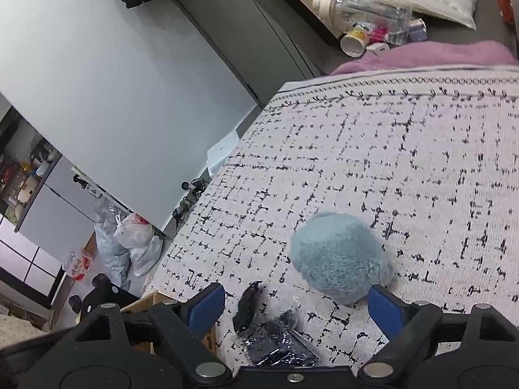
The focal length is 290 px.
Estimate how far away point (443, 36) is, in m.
0.454
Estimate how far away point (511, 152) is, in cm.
22.9
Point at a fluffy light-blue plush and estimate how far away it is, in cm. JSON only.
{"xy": [336, 252], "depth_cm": 21.8}
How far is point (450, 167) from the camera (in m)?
0.270
